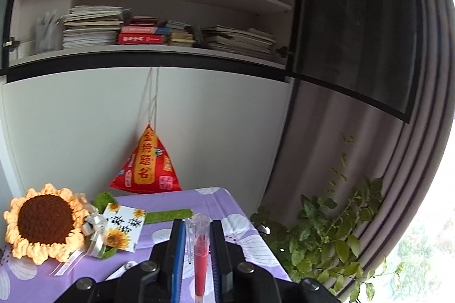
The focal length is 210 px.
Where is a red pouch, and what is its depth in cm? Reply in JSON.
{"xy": [148, 172], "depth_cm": 57.1}
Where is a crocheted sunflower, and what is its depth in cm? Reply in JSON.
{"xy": [44, 222], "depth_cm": 30.6}
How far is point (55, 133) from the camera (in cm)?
54.0
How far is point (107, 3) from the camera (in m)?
0.603
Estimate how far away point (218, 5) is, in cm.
73.7
